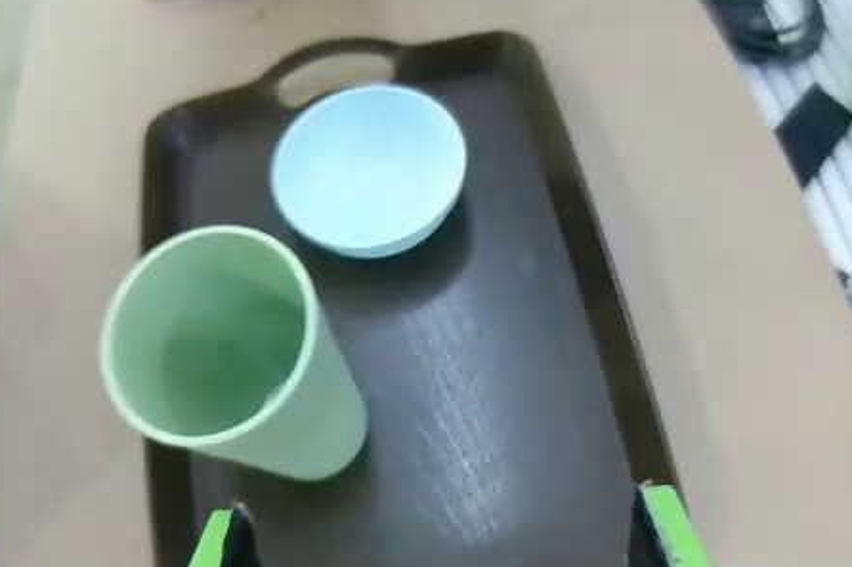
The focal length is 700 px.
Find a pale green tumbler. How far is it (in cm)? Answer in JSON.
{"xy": [220, 356], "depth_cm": 33.6}
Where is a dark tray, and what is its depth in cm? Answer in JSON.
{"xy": [480, 506], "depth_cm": 36.4}
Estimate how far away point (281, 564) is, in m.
0.36
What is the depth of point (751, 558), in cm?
33.4
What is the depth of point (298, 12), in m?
0.54
